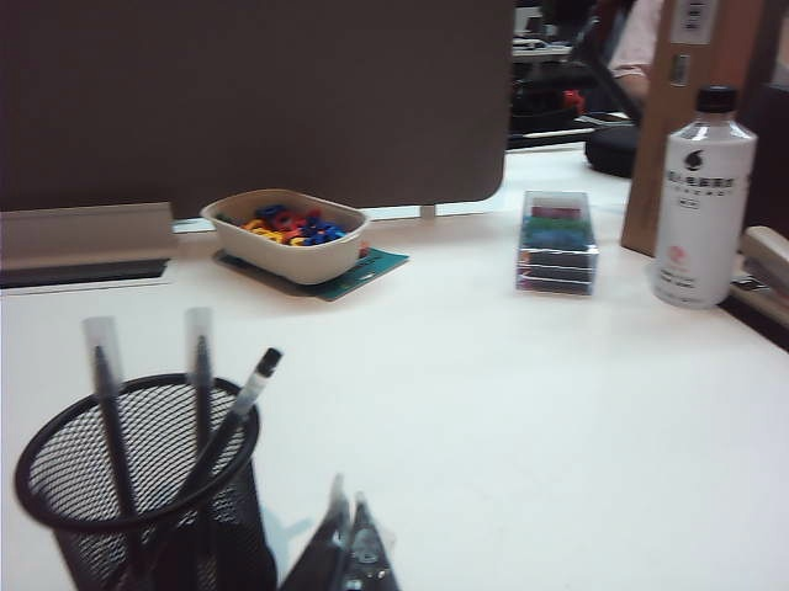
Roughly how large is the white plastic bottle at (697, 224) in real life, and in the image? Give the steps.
Real size ~ 19.0 cm
Opposite edges: (684, 306), (721, 85)
Size in pixels = sqrt((721 - 684)**2 + (306 - 85)**2) = 224 px
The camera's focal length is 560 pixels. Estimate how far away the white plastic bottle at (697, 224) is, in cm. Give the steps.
Distance = focal length * real size / size in pixels = 560 * 19.0 / 224 = 47.5 cm
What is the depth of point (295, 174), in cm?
69.2
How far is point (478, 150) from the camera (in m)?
0.714
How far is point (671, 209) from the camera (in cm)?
49.5
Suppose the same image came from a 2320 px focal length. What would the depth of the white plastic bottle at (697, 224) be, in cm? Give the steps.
Distance = focal length * real size / size in pixels = 2320 * 19.0 / 224 = 196.8 cm
